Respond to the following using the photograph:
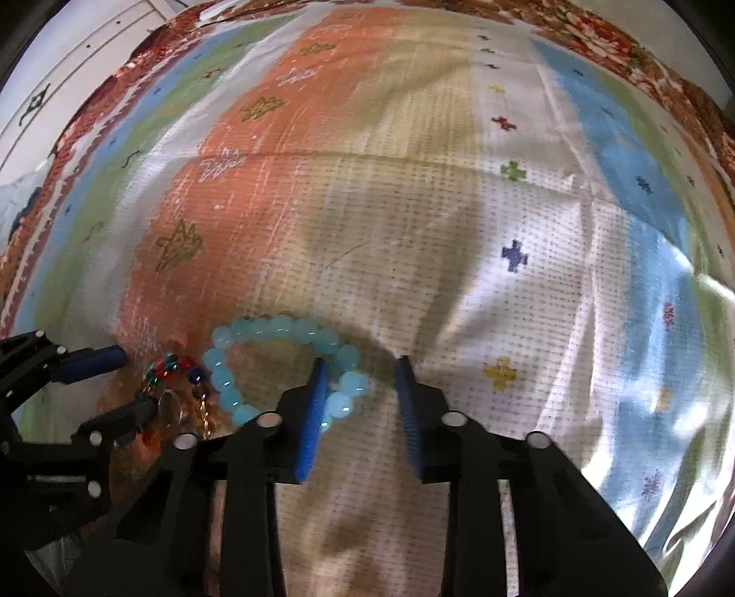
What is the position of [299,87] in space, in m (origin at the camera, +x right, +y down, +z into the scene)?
(-0.059, -0.187, 0.191)

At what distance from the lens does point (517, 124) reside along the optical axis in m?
0.16

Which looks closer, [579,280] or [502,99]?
[579,280]

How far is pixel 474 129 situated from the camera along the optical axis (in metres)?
0.15

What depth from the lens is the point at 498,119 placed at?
6.23 inches

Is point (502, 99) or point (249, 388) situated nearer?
point (249, 388)

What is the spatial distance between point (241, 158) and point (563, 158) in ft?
0.74

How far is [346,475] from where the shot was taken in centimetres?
10.3

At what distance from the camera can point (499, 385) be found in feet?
0.36

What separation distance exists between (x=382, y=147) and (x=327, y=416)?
151mm

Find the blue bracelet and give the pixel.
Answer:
(275, 328)

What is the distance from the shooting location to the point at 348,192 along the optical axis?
0.477 feet

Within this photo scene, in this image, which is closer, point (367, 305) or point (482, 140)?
point (367, 305)

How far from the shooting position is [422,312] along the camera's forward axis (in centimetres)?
12.3

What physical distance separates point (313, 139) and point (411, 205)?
0.09 meters

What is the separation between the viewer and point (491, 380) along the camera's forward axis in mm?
111

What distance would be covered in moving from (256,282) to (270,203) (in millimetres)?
49

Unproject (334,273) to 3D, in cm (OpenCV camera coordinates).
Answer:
(-1.5, -1.3, 13.2)
